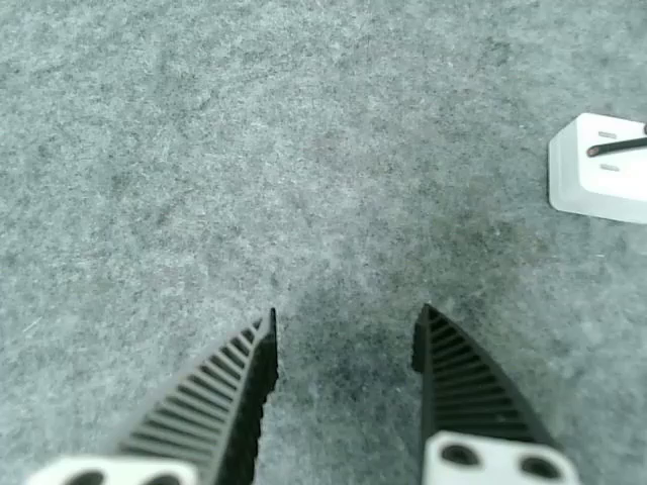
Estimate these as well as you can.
<question>What's the camera-distance offset of pixel (607, 342) beyond pixel (152, 419)? Use a full sentence.</question>
<answer>Depth-wise, pixel (607, 342) exceeds pixel (152, 419) by 6.7 cm.</answer>
<question>Need the farther of pixel (143, 392) and pixel (74, 120) from the camera. Use a full sentence.</question>
<answer>Of pixel (143, 392) and pixel (74, 120), the one farther from the camera is pixel (74, 120).</answer>
<question>Not the pixel distance, the real one: how far is pixel (637, 224) from pixel (140, 337)? Use a full sentence.</question>
<answer>The vector from pixel (637, 224) to pixel (140, 337) has a length of 17.9 cm.</answer>
